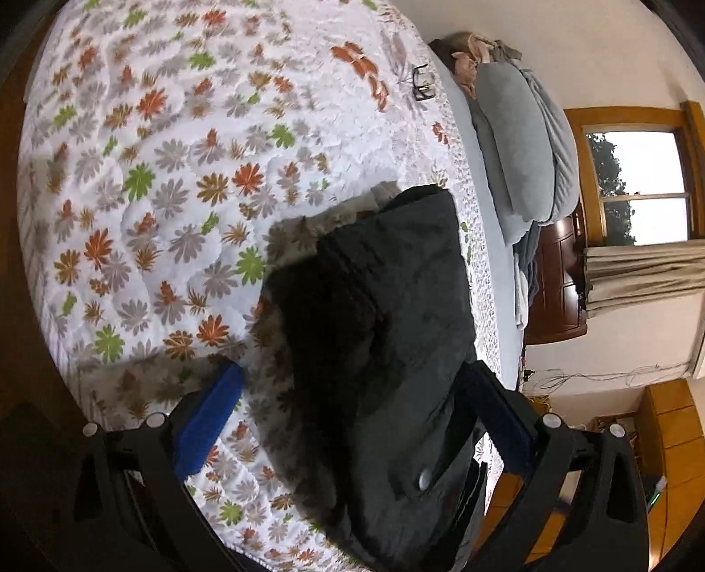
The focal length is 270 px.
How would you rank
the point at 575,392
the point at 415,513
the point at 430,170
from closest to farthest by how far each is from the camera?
the point at 415,513 → the point at 430,170 → the point at 575,392

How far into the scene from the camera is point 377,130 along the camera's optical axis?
19.0cm

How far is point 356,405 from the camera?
9.4cm

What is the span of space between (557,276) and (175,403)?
85.26 inches

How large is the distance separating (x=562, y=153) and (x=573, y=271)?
1138mm

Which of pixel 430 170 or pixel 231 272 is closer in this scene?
pixel 231 272

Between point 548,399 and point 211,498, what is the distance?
9.510 ft

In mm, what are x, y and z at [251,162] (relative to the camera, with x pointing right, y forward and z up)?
(-42, 101, 52)

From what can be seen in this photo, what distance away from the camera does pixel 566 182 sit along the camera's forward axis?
0.820 m

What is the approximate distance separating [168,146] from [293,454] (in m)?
0.149

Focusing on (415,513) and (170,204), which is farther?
(415,513)

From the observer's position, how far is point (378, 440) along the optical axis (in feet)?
0.346

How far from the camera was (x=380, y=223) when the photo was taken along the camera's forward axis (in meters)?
0.122

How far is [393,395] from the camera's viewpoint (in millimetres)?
112

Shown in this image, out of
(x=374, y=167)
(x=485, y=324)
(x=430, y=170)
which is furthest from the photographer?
(x=485, y=324)

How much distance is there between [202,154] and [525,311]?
1.556 metres

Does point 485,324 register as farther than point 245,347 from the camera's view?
Yes

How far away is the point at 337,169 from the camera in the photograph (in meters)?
0.146

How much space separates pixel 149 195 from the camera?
0.247 ft

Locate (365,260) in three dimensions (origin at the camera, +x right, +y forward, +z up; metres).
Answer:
(0.005, 0.101, 0.009)

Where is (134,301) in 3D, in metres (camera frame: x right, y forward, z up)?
(-0.076, 0.073, -0.005)

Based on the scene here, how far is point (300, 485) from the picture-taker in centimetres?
11.7

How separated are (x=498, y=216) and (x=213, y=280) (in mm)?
1184
